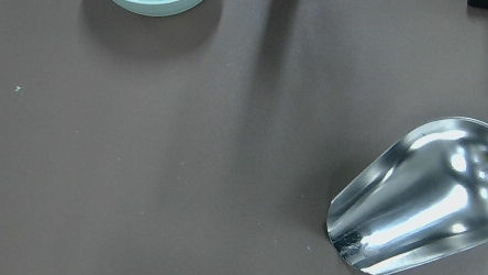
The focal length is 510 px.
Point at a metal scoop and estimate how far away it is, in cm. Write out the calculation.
Pixel: (447, 188)
Edge pixels: (416, 129), (457, 252)
Span in pixels = √((457 - 416)² + (252 - 129)²) = 130 px
Physical span ≈ 9.8 cm
Depth = focal length · physical span / span in pixels = 510 · 9.8 / 130 = 38.4 cm
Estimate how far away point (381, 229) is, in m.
0.395
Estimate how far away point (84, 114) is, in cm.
46.2
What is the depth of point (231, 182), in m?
0.435
